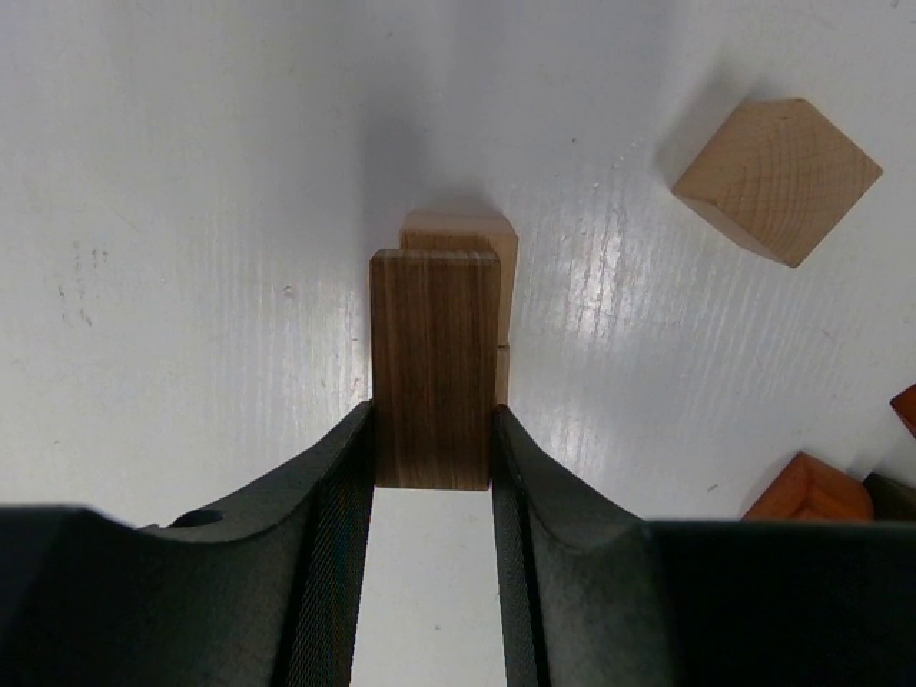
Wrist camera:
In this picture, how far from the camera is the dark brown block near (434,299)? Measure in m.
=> around 0.128 meters
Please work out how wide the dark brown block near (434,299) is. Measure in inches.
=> around 1.1 inches
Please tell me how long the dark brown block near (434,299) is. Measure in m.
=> around 0.059 meters
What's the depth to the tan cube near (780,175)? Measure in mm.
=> around 134 millimeters
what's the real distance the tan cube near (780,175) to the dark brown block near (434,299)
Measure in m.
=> around 0.089 meters
